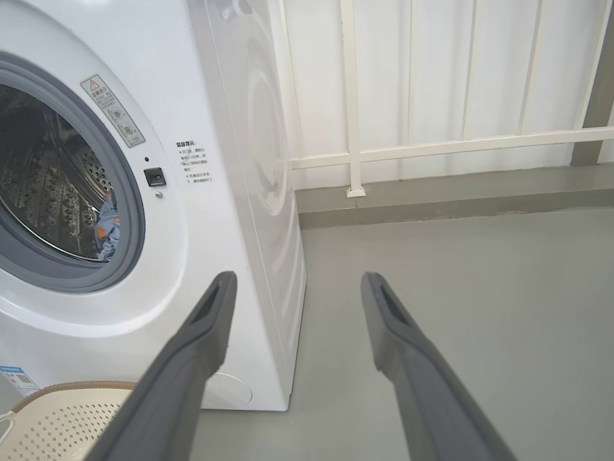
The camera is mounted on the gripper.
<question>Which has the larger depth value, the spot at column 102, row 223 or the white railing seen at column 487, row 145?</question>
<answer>Probably the white railing seen at column 487, row 145.</answer>
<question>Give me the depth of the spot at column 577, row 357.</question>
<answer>Estimated at 572 mm.</answer>
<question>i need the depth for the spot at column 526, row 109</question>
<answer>I'd say 1000 mm.</answer>
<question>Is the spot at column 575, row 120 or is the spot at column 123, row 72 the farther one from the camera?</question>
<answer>The spot at column 575, row 120 is further.</answer>
